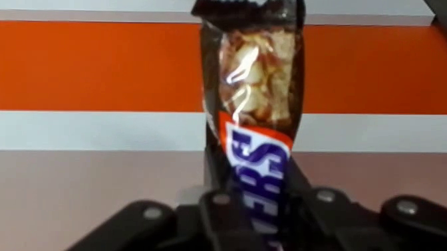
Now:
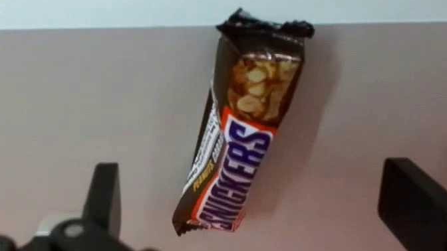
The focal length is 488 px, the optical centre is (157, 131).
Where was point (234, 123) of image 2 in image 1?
moved
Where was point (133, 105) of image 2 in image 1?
[100, 196]
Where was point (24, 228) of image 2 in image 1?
out of view
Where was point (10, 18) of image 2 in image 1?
[0, 135]
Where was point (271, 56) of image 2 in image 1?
moved
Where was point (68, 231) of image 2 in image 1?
on the gripper
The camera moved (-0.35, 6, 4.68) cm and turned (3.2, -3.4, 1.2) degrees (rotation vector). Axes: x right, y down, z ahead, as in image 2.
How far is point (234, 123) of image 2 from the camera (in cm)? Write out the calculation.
In image 1: it moved, so can't triangulate
Depth by eye ≈ 18.3 cm
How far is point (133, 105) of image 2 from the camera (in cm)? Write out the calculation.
In image 1: (100, 196)
Lens distortion: small
Without the rotation = (100, 196) rotated by (-3.2, 3.4, -1.2) degrees = (130, 224)
Shift in y = 224 − 105 = 119 px
Pixels from centre = 224 − 131 = 93 px
Depth = (focal length × move down − pixels from centre × move ahead) / shift = (488 × 6 − 93 × 4.68) / 119 = (2928 − 435.24) / 119 = 2492.76 / 119 = 20.9 cm
